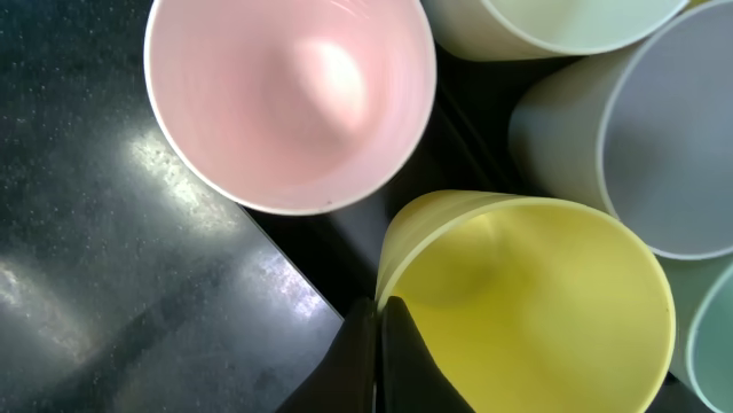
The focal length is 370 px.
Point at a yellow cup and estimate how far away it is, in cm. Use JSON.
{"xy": [538, 299], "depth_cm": 13.6}
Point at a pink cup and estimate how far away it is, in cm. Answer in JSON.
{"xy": [293, 98], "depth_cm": 16.1}
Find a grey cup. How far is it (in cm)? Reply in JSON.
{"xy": [676, 149], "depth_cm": 14.2}
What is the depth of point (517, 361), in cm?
12.8
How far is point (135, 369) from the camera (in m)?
0.20
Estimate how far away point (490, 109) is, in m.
0.18
